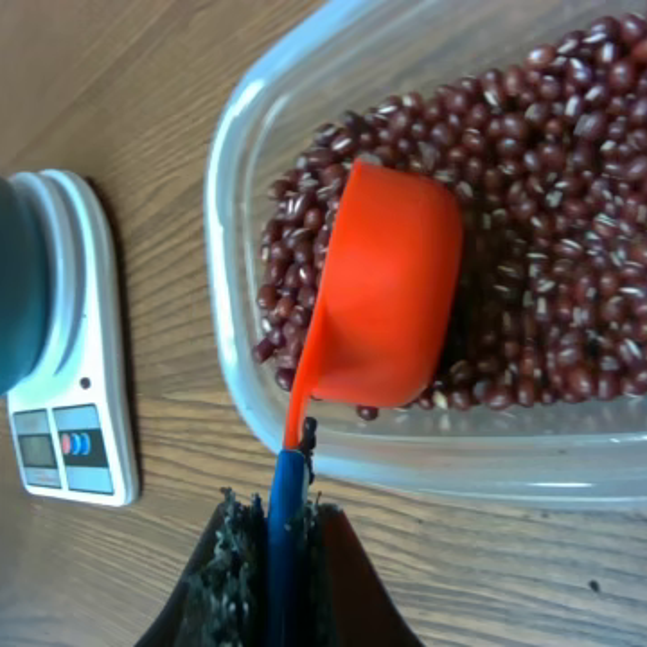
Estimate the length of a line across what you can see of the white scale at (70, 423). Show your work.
Physical span ≈ 20.9 cm
Edges: (44, 170), (79, 499)
Span in the image = √((79 - 44)² + (499 - 170)²) = 331 px
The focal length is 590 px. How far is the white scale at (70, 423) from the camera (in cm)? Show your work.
Distance from the camera = focal length · physical span / span in the image = 590 · 20.9 / 331 = 37.3 cm
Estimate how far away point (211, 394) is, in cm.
29.9
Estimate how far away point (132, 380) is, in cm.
35.5
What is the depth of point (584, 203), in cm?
15.3
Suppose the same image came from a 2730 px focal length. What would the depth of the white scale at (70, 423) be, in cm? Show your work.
Distance from the camera = focal length · physical span / span in the image = 2730 · 20.9 / 331 = 172.4 cm
